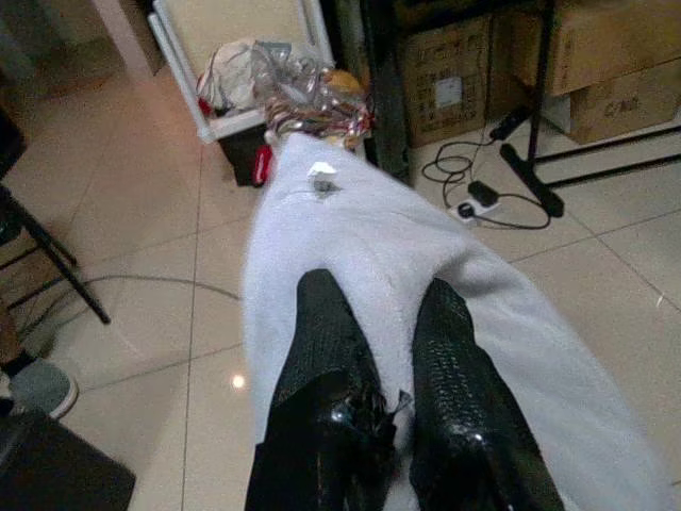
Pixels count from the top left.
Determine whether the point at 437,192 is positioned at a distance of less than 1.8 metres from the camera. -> yes
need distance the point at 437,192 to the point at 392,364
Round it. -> 1.4 metres
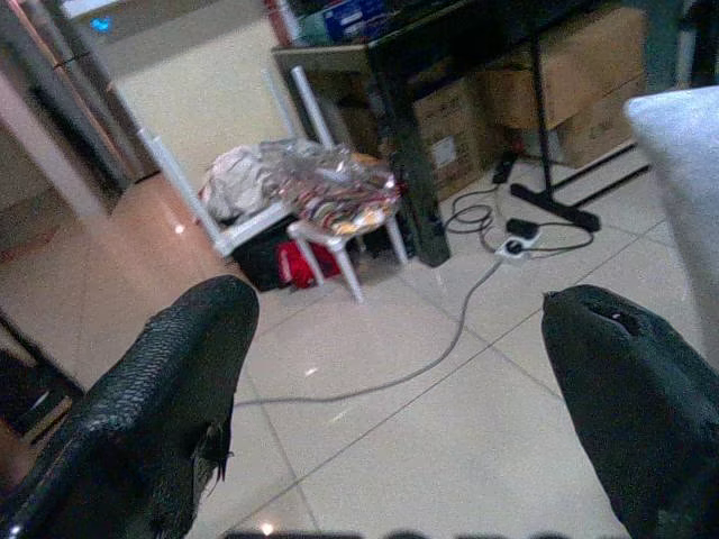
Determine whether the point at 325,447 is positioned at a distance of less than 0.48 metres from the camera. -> no
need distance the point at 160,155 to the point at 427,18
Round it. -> 0.9 metres
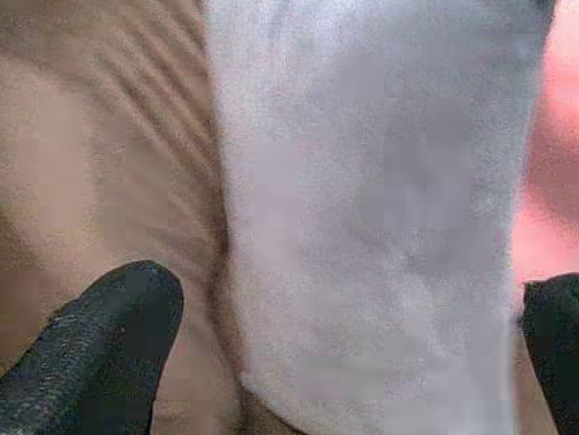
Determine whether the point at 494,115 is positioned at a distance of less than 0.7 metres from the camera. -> yes
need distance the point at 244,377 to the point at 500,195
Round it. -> 0.3 metres
